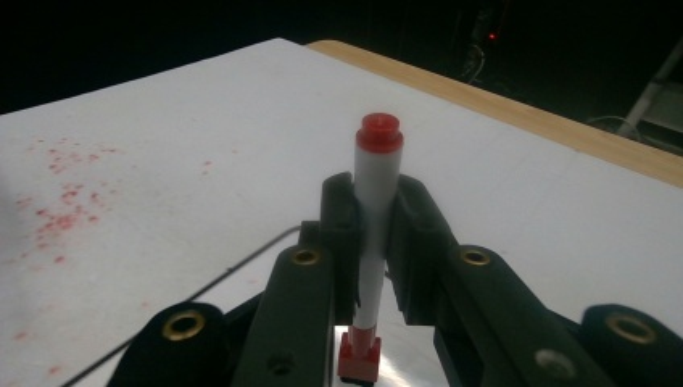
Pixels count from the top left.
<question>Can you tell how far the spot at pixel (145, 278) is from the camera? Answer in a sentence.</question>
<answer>The depth of the spot at pixel (145, 278) is 7.4 in.</answer>
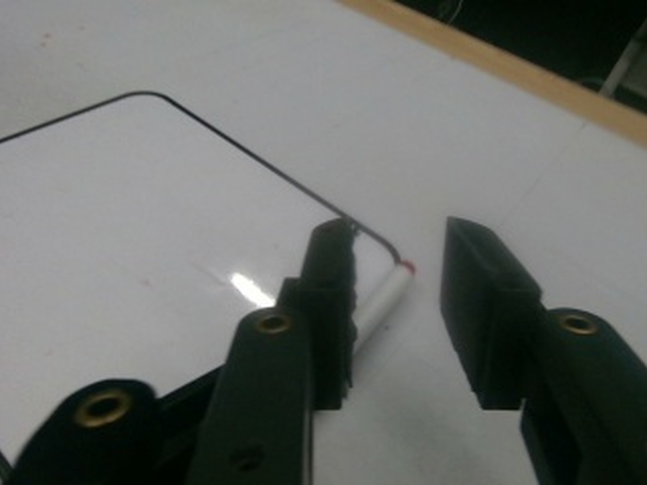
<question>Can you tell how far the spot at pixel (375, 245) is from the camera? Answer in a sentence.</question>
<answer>The depth of the spot at pixel (375, 245) is 8.3 in.</answer>
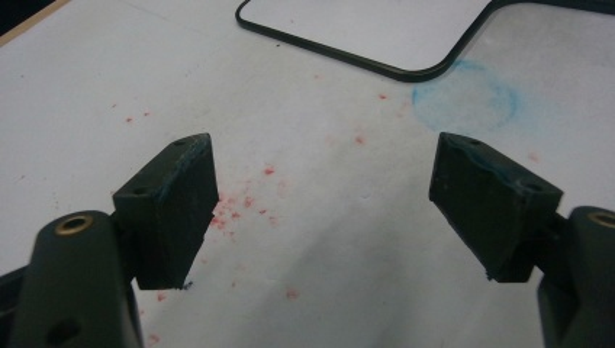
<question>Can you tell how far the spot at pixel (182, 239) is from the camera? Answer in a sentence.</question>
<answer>The depth of the spot at pixel (182, 239) is 3.3 in.</answer>
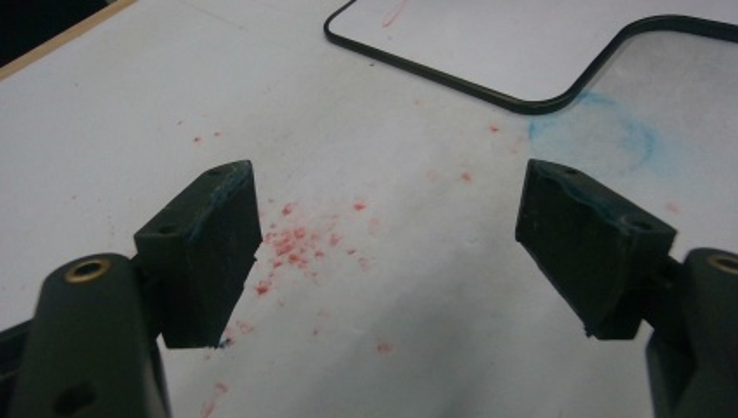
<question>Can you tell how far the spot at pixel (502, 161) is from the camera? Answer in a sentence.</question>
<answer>The depth of the spot at pixel (502, 161) is 6.1 in.</answer>
